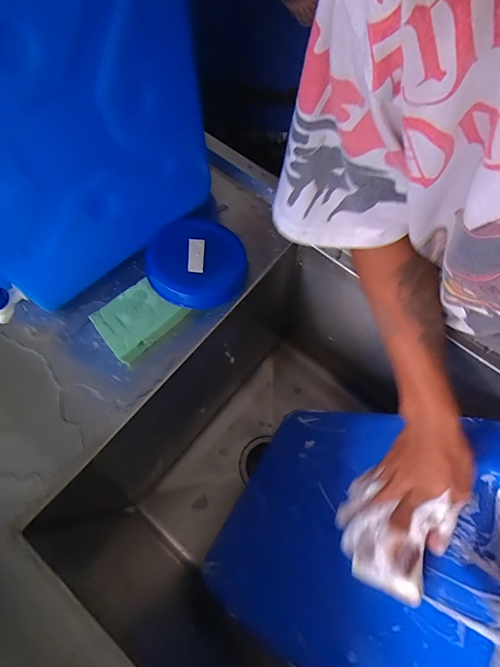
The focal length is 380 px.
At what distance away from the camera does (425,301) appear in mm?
372

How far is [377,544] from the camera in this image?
0.367 metres

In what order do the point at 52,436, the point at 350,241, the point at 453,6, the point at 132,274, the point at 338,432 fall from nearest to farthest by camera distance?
the point at 453,6
the point at 350,241
the point at 52,436
the point at 132,274
the point at 338,432

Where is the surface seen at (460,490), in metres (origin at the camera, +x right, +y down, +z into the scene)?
(0.202, 0.151, 0.364)

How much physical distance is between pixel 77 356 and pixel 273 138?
468mm

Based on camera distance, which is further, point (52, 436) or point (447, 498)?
point (52, 436)

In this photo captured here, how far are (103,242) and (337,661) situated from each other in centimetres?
47.3

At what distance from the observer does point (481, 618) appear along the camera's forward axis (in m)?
0.320

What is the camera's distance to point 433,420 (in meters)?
0.381

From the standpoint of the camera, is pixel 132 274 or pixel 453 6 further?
pixel 132 274

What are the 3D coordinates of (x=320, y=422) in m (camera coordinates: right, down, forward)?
(0.116, 0.146, 0.617)

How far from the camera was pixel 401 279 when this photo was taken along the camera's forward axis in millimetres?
366

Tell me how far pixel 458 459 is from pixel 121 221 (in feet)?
1.377

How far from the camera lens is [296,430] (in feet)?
2.078

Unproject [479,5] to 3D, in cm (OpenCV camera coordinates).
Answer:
(7.4, -10.6, 12.2)

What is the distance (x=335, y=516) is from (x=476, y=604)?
15.4 cm

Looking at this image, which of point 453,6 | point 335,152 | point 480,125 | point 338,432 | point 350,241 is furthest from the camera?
point 338,432

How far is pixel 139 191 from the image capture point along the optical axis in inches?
15.47

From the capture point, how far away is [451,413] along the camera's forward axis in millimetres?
378

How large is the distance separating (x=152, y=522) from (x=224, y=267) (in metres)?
0.543

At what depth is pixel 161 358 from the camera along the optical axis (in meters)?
0.443

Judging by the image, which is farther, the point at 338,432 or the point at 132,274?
the point at 338,432

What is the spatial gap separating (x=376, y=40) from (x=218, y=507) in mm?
756
